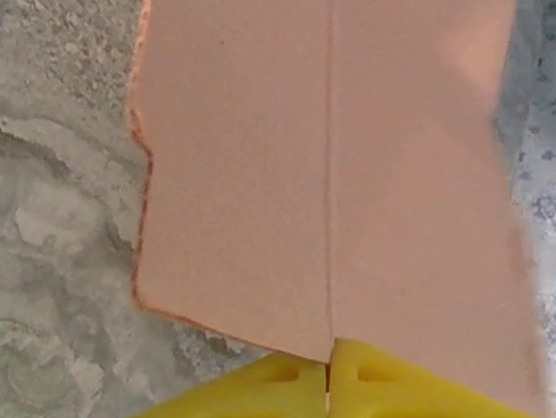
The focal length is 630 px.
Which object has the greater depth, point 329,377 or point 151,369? Point 151,369
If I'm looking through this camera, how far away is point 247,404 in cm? 7.4 centimeters
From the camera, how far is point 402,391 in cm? 7.5 centimeters
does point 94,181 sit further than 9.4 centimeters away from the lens Yes
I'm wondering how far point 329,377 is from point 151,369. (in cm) 11.3 centimeters
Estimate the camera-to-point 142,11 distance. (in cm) 15.5 centimeters
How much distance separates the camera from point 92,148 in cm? 15.1 centimeters
